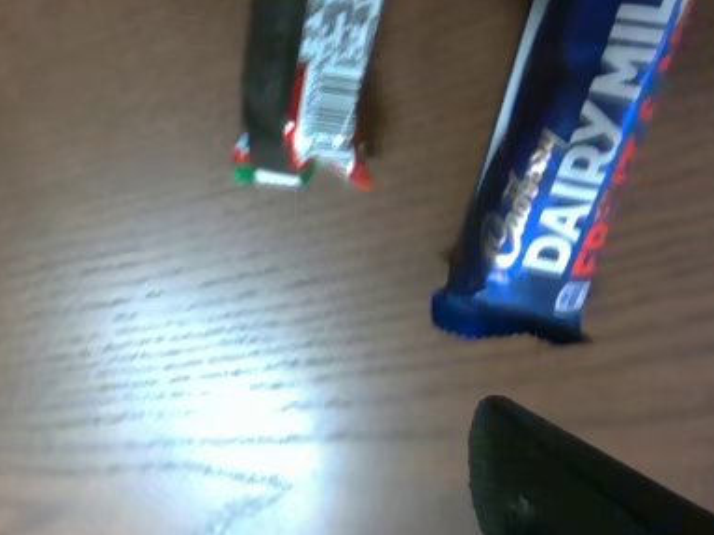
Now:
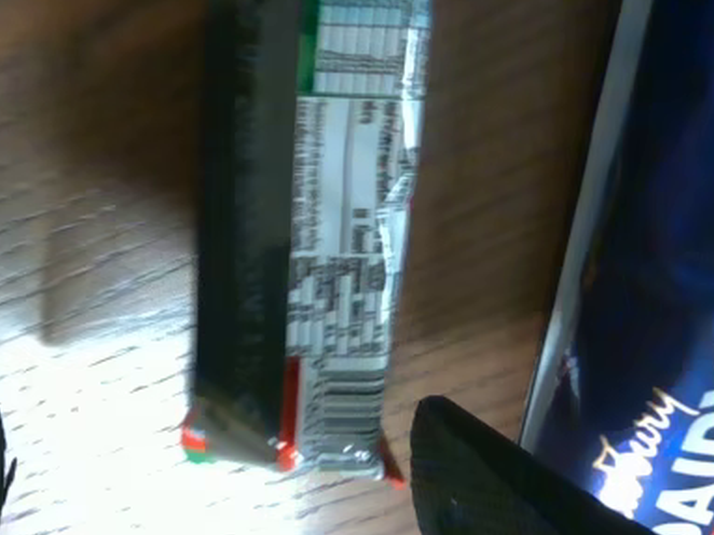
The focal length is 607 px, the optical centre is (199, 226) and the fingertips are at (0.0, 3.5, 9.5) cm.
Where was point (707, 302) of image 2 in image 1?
[579, 64]
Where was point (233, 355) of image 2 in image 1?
[269, 58]
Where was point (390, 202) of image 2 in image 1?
out of view
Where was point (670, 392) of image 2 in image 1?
[554, 131]
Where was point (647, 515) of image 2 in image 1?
[533, 228]
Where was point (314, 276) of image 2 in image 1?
[322, 11]
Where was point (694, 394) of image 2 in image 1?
[565, 131]
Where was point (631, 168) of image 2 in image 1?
out of view
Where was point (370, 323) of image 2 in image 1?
[352, 45]
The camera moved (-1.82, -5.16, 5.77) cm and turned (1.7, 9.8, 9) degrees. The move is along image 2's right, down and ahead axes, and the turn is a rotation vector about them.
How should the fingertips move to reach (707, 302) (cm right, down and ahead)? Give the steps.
In image 1: (579, 64)
Lens distortion: small
Corrected for the turn = (579, 64) rotated by (-1.7, -9.8, -9) degrees = (420, 51)
Disparity in x = 420 - 707 = -287 px
Pixels from centre = 420 - 199 = 221 px
Depth = (focal length * move right - pixels from centre * move ahead) / disparity = (607 * (-1.82) - 221 * 5.77) / (-287) = (-1104.74 - 1275.17) / (-287) = -2379.91 / (-287) = 8.3 cm
Right of the camera = (x - centre x) * depth / focal length = (707 - 199) * 8.3 / 607 = 6.9 cm
Down from the camera = (y - centre y) * depth / focal length = (302 - 226) * 8.3 / 607 = 1.0 cm
Offset = (right, down, depth) - fingertips = (6.9, 1.0, 8.3) - (0.0, 3.5, 9.5) = (6.9, -2.5, -1.2) cm
Between the fingers? no
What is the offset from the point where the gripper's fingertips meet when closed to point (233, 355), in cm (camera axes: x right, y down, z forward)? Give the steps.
In image 1: (269, 58)
Lens distortion: small
Corrected for the turn = (269, 58) rotated by (-1.7, -9.8, -9) degrees = (140, 77)
Disparity in y = 77 - 355 = -278 px
Pixels from centre = 77 - 226 = -149 px
Depth = (focal length * move down - pixels from centre * move ahead) / disparity = (607 * (-5.16) - (-149) * 5.77) / (-278) = (-3132.12 - (-859.73)) / (-278) = -2272.39 / (-278) = 8.2 cm
Right of the camera = (x - centre x) * depth / focal length = (233 - 199) * 8.2 / 607 = 0.5 cm
Down from the camera = (y - centre y) * depth / focal length = (355 - 226) * 8.2 / 607 = 1.7 cm
Offset = (right, down, depth) - fingertips = (0.5, 1.7, 8.2) - (0.0, 3.5, 9.5) = (0.5, -1.8, -1.3) cm
Between the fingers? no
